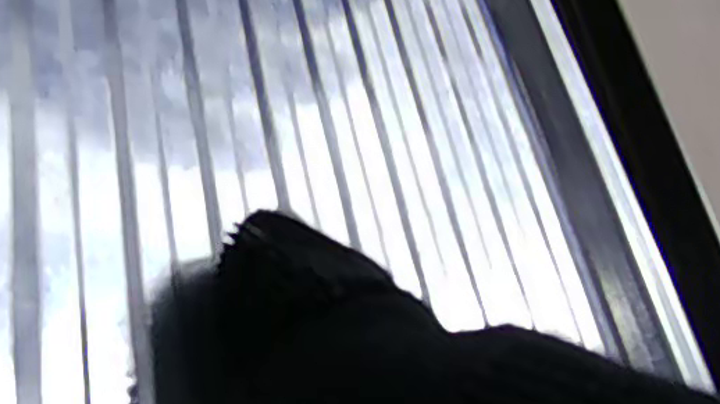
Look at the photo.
Let me know the depth of the spot at pixel (474, 393).
a) 64mm
b) 43mm
Answer:
a)
Distance from camera to the spot at pixel (410, 67): does it exceed 90mm?
a) Yes
b) No
Answer:
a)
Tell me how far into the scene the spot at pixel (104, 385) sits, measured from the camera.
a) 86mm
b) 174mm
c) 350mm
d) 43mm
Answer:
a)
The spot at pixel (382, 192) vs the spot at pixel (328, 322): is the first one nearer the camera?
a) No
b) Yes
Answer:
a)
Quick one: depth of the spot at pixel (64, 2)?
a) 72mm
b) 45mm
c) 114mm
Answer:
c)
Distance between the spot at pixel (474, 393) and the spot at pixel (64, 2) please
a) 87mm
b) 168mm
Answer:
a)
Can you tell if the spot at pixel (32, 154) is more than 40mm away from the camera?
a) Yes
b) No
Answer:
a)
